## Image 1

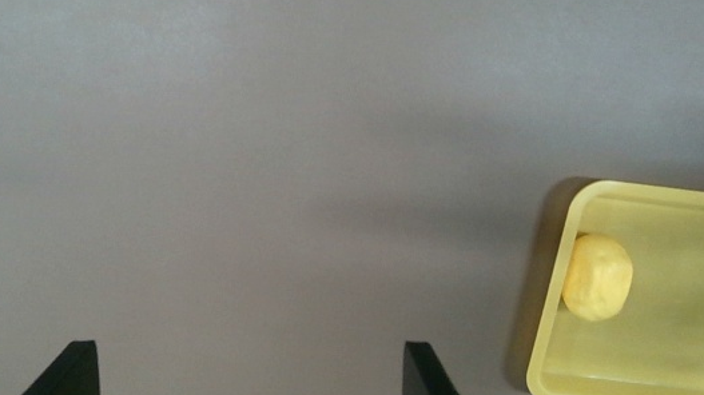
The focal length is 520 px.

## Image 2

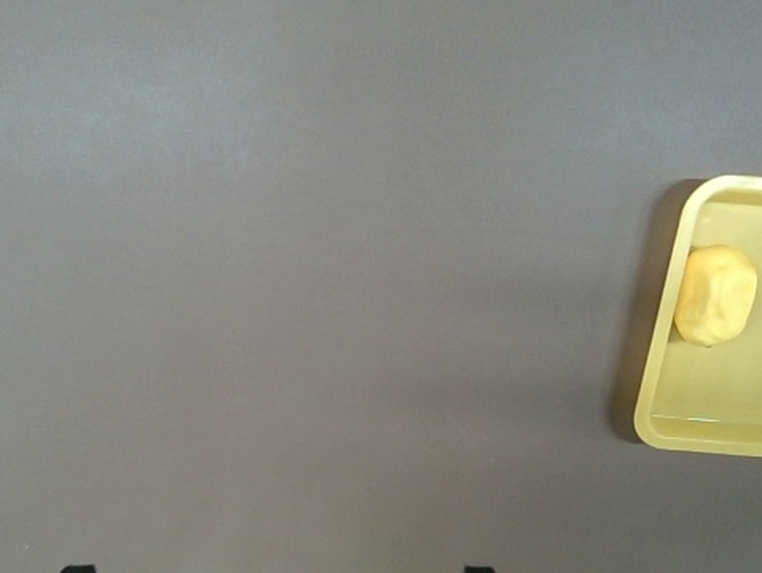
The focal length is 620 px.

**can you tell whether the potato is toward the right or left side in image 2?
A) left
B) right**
B) right

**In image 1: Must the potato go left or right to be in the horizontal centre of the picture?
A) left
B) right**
A) left

